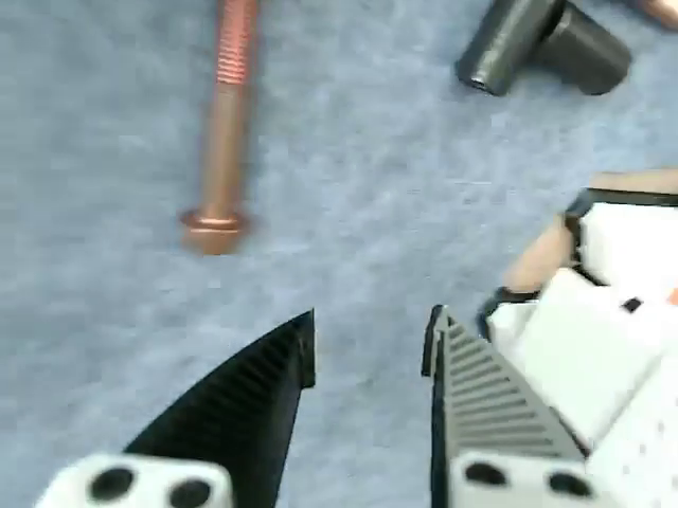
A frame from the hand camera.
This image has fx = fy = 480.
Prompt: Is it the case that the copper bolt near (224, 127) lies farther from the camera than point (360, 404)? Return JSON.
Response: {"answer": false}

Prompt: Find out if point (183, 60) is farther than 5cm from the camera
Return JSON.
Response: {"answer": true}

